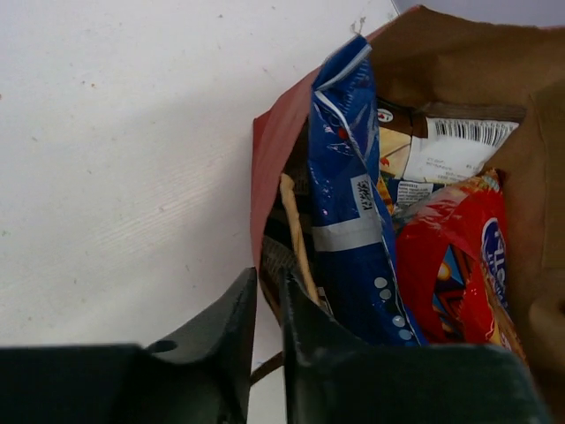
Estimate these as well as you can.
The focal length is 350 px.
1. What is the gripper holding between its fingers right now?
The gripper doesn't appear to be holding anything between its fingers.
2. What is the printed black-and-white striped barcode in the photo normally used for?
It is normally scanned to identify a product, such as at a checkout.
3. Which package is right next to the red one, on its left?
The blue foil package is just to the left of the red one.
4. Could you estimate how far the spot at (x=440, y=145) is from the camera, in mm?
I'd say 287mm.
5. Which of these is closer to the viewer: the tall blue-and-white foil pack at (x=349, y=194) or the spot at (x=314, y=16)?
Going with the tall blue-and-white foil pack at (x=349, y=194).
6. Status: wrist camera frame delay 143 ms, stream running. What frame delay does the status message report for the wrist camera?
The reported frame delay is 143 ms.
